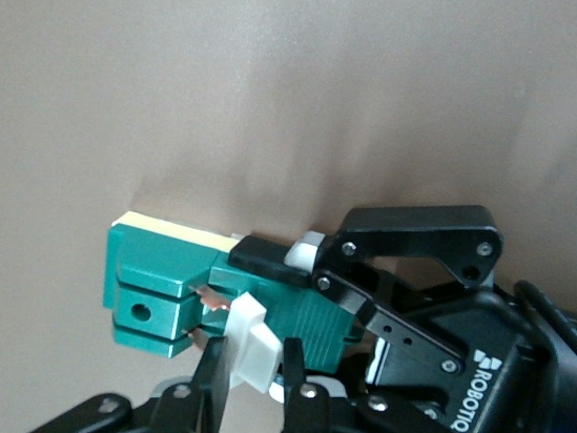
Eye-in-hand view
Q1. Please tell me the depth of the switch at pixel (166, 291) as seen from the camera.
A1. 16.2cm

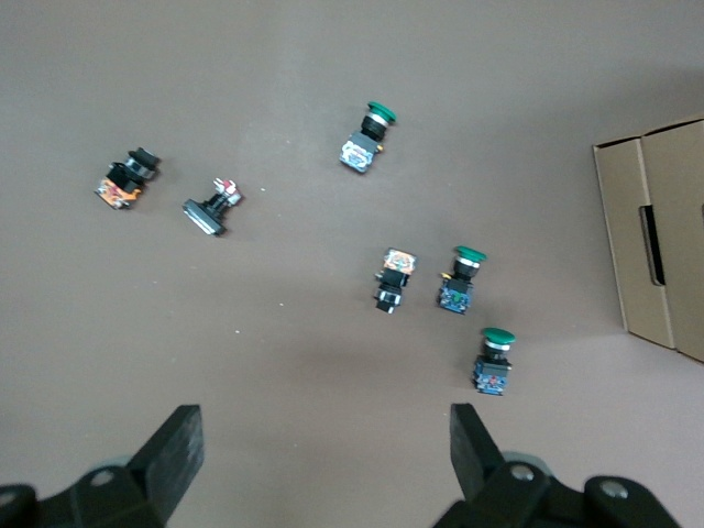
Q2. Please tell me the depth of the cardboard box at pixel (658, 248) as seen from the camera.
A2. 44.7cm

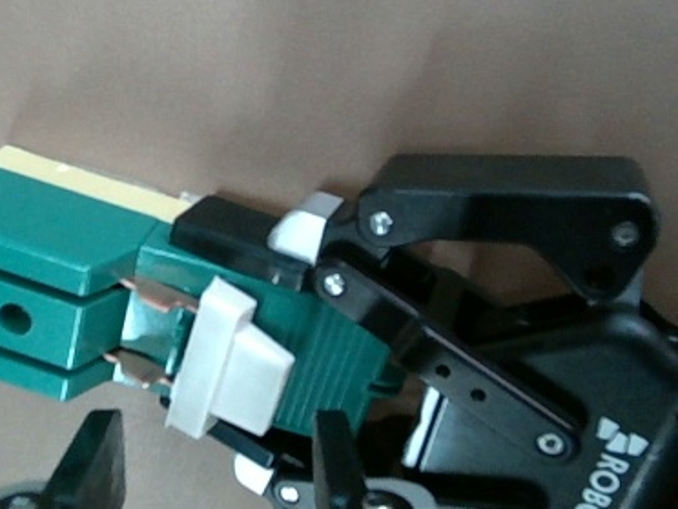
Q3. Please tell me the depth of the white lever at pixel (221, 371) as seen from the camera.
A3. 16.5cm

